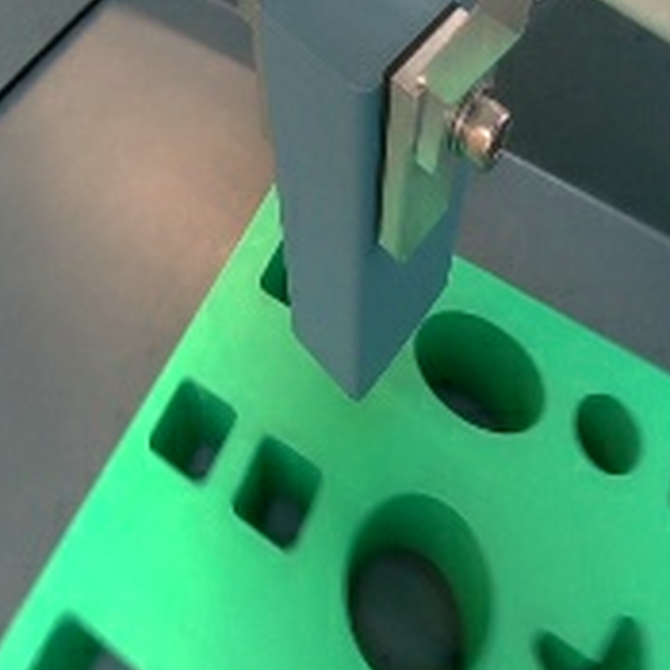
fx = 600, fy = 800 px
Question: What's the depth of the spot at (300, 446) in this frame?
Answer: Approx. 23.3 centimetres

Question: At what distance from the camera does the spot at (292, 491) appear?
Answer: Approx. 25.9 centimetres

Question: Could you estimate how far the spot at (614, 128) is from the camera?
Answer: Approx. 32.2 centimetres

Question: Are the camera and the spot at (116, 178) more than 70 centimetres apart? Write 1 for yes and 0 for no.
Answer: 0

